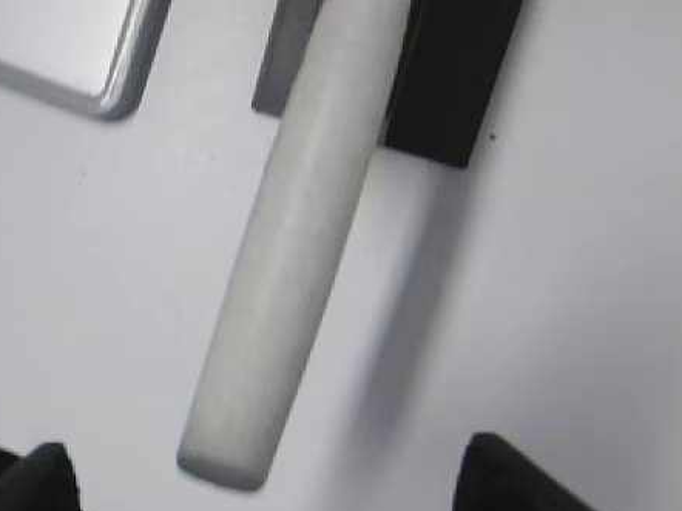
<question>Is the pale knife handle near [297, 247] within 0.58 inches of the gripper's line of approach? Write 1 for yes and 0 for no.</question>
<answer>0</answer>
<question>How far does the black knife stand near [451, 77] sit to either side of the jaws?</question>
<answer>2.6 inches right</answer>
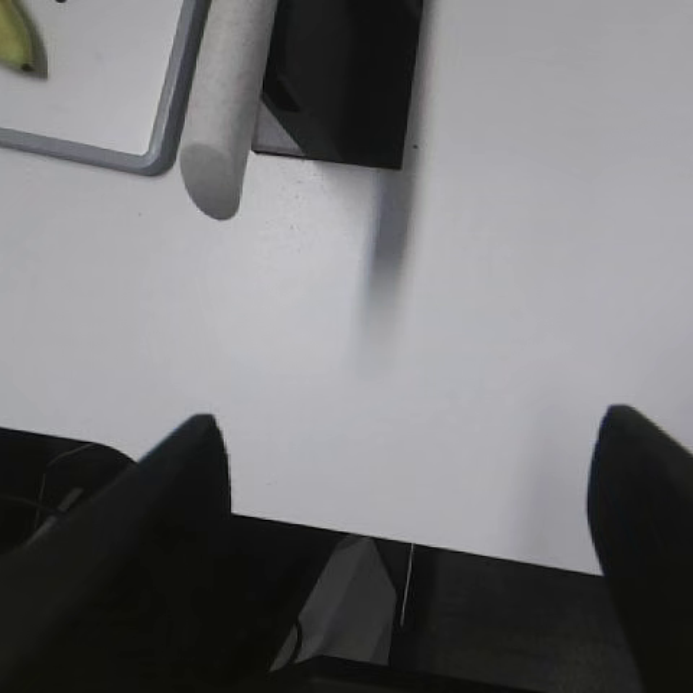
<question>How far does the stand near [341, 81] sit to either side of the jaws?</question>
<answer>1.1 inches left</answer>
